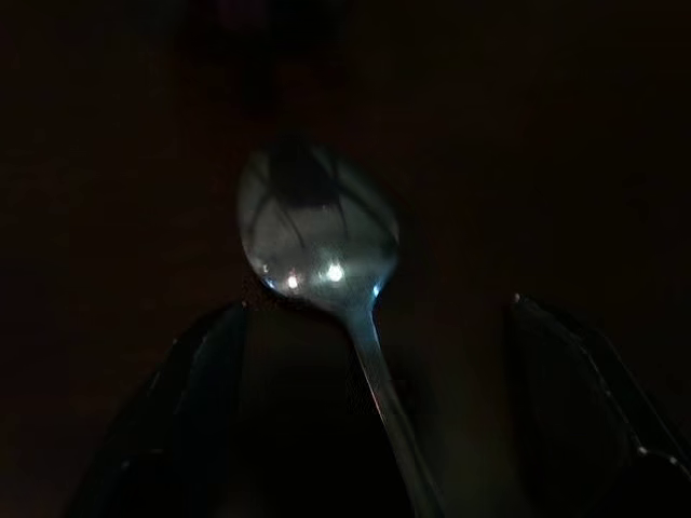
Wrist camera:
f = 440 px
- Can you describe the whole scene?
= The scene is very dark, with a single spoon lying on a dark surface and bright points of light reflecting off its bowl. Dark gripper fingers are visible on the lower left and lower right. There is also a dim, blurry shape at the top that is too dark to identify.
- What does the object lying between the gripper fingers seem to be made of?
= It seems to be made of shiny metal.
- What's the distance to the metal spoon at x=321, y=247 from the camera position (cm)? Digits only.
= 10.6
